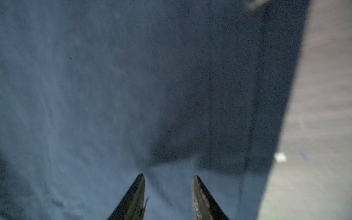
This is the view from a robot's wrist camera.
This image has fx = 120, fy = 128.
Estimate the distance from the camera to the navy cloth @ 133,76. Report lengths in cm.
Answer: 8.7 centimeters
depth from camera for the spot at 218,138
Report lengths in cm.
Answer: 9.2 centimeters
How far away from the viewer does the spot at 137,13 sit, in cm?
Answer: 7.1 centimeters
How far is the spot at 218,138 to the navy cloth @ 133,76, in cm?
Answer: 7.6 centimeters
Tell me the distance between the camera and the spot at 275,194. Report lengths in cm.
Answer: 9.7 centimeters
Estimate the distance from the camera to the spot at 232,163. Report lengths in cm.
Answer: 9.7 centimeters
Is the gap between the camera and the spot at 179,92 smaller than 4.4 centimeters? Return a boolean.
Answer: false
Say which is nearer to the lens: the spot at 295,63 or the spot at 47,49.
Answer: the spot at 295,63
